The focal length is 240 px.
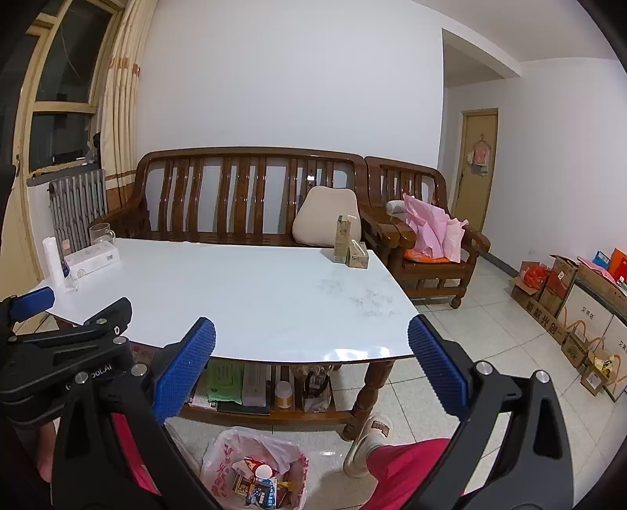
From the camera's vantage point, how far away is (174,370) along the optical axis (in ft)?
0.233

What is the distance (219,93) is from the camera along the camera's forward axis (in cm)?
134.4

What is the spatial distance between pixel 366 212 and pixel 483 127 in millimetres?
2651

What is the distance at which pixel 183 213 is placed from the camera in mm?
1514

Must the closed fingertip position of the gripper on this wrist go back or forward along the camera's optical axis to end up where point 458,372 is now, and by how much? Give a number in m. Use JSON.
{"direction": "back", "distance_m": 0.059}

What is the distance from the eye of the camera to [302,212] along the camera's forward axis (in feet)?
4.801

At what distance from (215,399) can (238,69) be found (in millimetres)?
1884

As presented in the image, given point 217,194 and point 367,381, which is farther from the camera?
point 217,194

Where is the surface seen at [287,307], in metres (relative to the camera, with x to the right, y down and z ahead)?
(-0.056, 0.116, 0.490)

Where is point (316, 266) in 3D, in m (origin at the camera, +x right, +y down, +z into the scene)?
(0.006, 0.043, 0.684)

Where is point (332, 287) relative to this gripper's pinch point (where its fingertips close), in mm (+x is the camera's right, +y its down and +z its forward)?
(43, 50, 455)

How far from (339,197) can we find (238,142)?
0.804 metres

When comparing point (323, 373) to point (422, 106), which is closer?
point (323, 373)

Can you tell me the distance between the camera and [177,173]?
1.474 m

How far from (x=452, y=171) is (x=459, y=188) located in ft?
0.946

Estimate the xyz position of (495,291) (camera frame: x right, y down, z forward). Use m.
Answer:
(1.598, 0.352, 1.670)

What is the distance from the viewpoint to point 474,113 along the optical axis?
7.936 feet

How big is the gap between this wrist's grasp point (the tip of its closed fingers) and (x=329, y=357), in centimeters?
28.5

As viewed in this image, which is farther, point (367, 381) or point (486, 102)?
point (486, 102)

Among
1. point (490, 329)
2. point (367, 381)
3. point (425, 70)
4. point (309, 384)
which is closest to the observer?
point (367, 381)

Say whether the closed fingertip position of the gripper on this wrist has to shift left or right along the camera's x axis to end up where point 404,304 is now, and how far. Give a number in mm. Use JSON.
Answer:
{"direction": "right", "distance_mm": 209}

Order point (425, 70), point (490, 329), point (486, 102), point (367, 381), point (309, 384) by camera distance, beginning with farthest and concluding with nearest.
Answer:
point (486, 102) > point (425, 70) > point (490, 329) > point (309, 384) > point (367, 381)

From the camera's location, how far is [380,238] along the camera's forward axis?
1153 mm

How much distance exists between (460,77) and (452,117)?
2.373 feet

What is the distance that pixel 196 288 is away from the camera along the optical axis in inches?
20.26

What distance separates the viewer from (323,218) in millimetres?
1431

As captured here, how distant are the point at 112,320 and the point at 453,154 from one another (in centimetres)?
397.4
